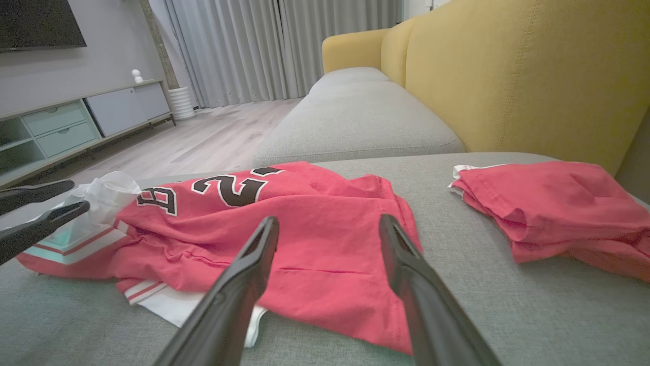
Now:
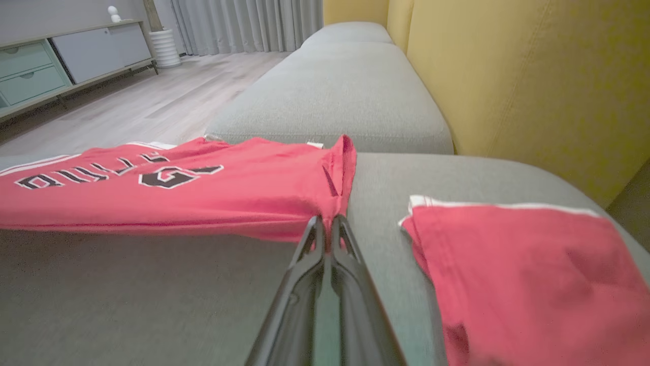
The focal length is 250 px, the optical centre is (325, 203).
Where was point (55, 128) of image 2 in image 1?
[87, 176]
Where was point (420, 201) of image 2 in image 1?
[463, 168]
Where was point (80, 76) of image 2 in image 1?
[108, 130]
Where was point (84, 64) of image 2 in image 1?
[112, 120]
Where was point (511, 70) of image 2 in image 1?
[505, 85]
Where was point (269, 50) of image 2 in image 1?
[274, 98]
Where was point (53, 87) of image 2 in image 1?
[85, 140]
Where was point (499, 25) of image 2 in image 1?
[490, 53]
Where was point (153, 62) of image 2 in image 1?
[171, 115]
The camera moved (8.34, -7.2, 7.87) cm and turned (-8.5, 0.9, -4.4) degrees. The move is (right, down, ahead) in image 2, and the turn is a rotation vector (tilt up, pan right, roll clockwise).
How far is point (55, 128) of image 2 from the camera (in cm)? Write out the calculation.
In image 1: (87, 176)
Lens distortion: too large to triangulate
Depth ≈ 154.1 cm
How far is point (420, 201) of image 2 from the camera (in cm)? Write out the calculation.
In image 1: (463, 168)
Lens distortion: small
Without the rotation = (463, 168) rotated by (8.5, -0.9, 4.4) degrees = (466, 141)
Parallax in y = 141 - 201 = -60 px
Pixels from centre = 141 - 203 = -62 px
Depth = (focal length * move down - pixels from centre * move ahead) / parallax = (250 * (-7.2) - (-62) * 7.87) / (-60) = (-1800 - (-487.94)) / (-60) = -1312.06 / (-60) = 21.9 cm
